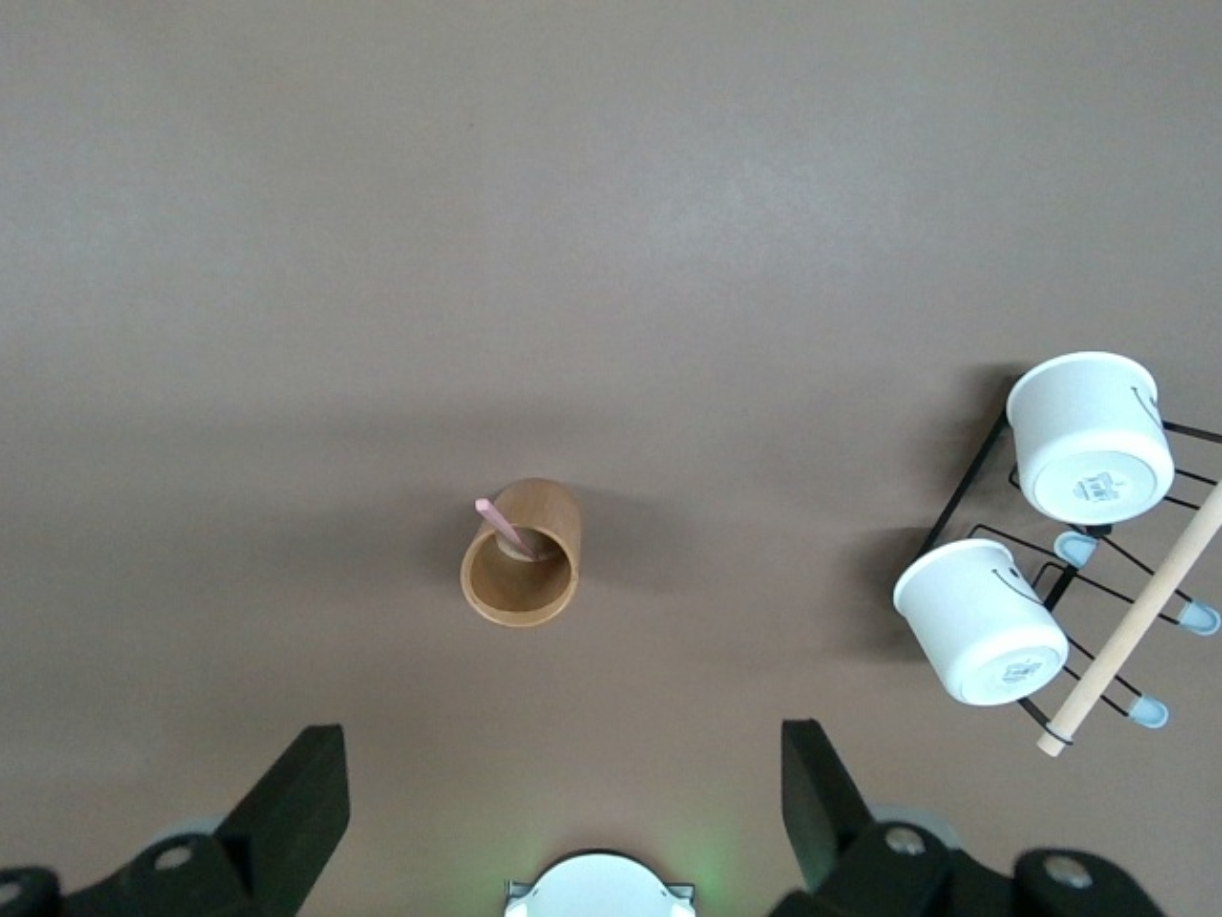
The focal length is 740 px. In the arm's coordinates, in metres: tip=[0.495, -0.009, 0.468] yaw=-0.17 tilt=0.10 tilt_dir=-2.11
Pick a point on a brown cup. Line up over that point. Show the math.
Brown cup: at (522, 574)
Where the gripper would land: (617, 416)
Error right in the image ≈ -0.077 m
Error up in the image ≈ -0.123 m
Image right, in the arm's axes = (cos(yaw), sin(yaw)) = (cos(-0.17), sin(-0.17)) = (0.986, -0.169)
Image up, in the arm's axes = (-sin(yaw), cos(yaw)) = (0.169, 0.986)
Move = error right × image right + error up × image up = -0.077 × (0.986, -0.169) + (-0.123) × (0.169, 0.986) = (-0.097, -0.108) m
Goal = tip + move = (0.495, -0.009) + (-0.097, -0.108) = (0.398, -0.117) m
Length of the move = √((-0.097)² + (-0.108)²) = 0.145 m
Lined up to begin with (within 0.02 m)? 0.145 ≥ 0.02, so no
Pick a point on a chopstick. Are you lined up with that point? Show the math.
Chopstick: at (503, 528)
Where the gripper would land: (617, 416)
Error right in the image ≈ -0.076 m
Error up in the image ≈ -0.059 m
Image right, in the arm's axes = (cos(yaw), sin(yaw)) = (cos(-0.17), sin(-0.17)) = (0.986, -0.169)
Image up, in the arm's axes = (-sin(yaw), cos(yaw)) = (0.169, 0.986)
Move = error right × image right + error up × image up = -0.076 × (0.986, -0.169) + (-0.059) × (0.169, 0.986) = (-0.085, -0.045) m
Goal = tip + move = (0.495, -0.009) + (-0.085, -0.045) = (0.410, -0.054) m
Length of the move = √((-0.085)² + (-0.045)²) = 0.096 m
Lined up (within 0.02 m)? 0.096 ≥ 0.02, so no
